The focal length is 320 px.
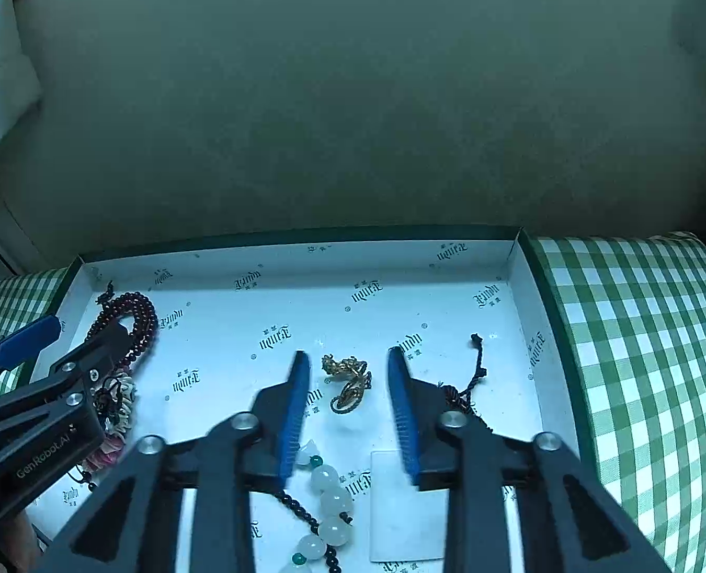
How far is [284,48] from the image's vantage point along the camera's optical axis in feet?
0.751

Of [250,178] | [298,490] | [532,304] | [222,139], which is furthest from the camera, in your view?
[250,178]

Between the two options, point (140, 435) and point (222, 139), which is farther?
point (222, 139)

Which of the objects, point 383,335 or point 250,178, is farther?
point 250,178

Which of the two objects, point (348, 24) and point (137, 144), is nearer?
point (348, 24)

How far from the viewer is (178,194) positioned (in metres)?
0.365

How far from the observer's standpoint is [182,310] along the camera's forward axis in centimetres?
19.3

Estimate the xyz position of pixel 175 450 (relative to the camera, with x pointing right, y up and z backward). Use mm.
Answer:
(-47, -43, -67)

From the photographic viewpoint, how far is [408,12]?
19.8cm

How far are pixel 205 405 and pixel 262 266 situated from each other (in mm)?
91

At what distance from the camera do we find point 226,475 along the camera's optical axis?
55mm

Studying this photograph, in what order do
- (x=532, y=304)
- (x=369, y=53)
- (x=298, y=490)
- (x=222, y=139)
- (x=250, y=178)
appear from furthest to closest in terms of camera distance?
(x=250, y=178) → (x=222, y=139) → (x=369, y=53) → (x=532, y=304) → (x=298, y=490)

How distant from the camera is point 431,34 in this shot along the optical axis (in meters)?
0.214

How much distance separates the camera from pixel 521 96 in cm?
25.2

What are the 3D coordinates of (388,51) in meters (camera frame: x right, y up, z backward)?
(0.033, 0.212, -0.232)

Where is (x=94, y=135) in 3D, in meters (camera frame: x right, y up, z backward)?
(-0.326, 0.191, -0.273)

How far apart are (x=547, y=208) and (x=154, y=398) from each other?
0.464 m

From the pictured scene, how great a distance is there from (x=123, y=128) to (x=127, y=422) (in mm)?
333

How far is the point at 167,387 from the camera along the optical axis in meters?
0.160

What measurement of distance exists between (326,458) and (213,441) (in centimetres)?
8.4

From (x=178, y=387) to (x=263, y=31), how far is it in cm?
29.3

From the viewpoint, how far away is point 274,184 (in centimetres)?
35.9

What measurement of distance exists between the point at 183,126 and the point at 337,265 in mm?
260
